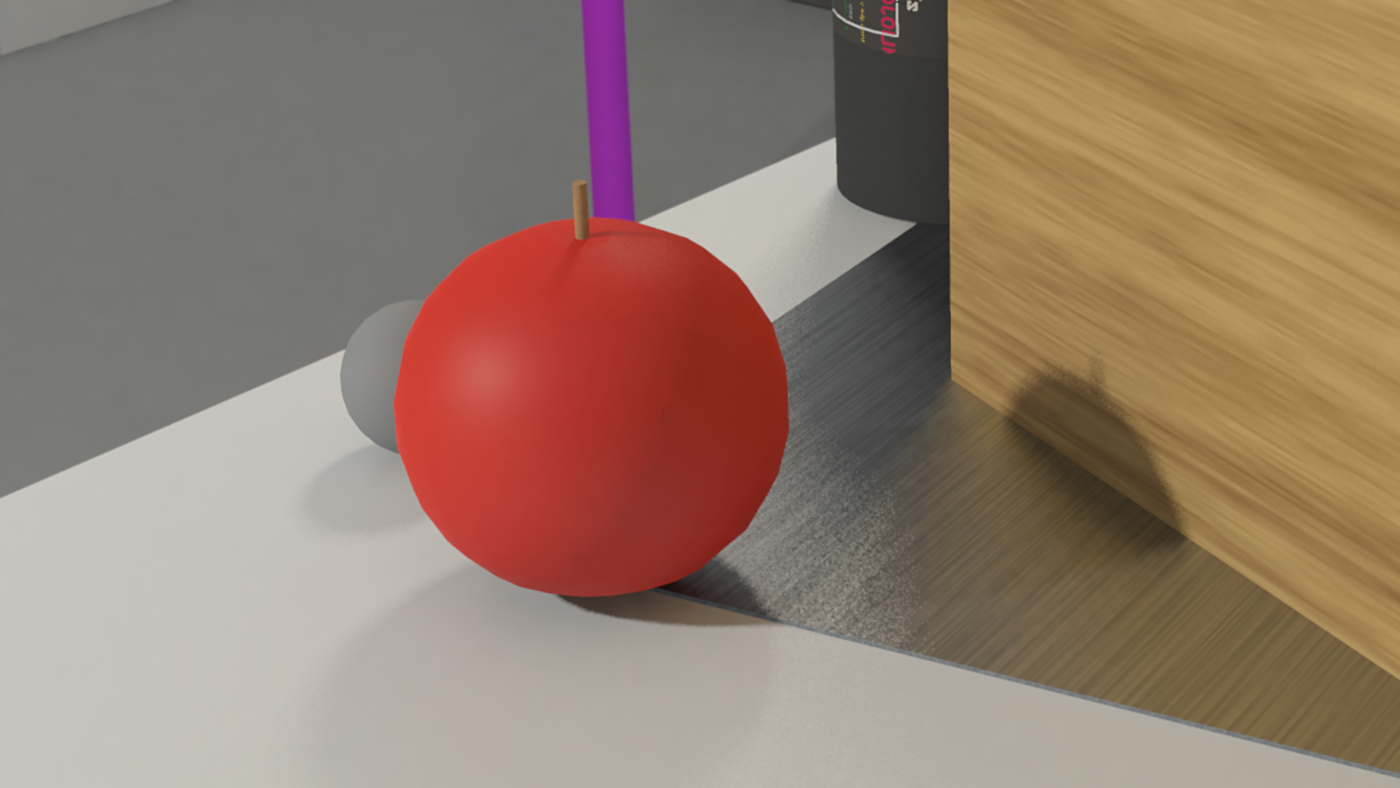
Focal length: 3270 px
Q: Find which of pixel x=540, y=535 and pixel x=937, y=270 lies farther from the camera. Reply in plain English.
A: Pixel x=937, y=270 sits farther back.
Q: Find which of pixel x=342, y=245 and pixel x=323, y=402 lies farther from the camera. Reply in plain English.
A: Pixel x=342, y=245 sits farther back.
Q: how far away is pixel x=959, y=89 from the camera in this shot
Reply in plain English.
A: Roughly 64.2 centimeters from the viewpoint.
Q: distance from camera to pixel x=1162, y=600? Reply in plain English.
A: Its depth is about 57.9 centimeters.
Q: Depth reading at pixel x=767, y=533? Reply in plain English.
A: 60.9 centimeters.
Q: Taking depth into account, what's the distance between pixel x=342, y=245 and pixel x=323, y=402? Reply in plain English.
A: About 216.0 centimeters apart.
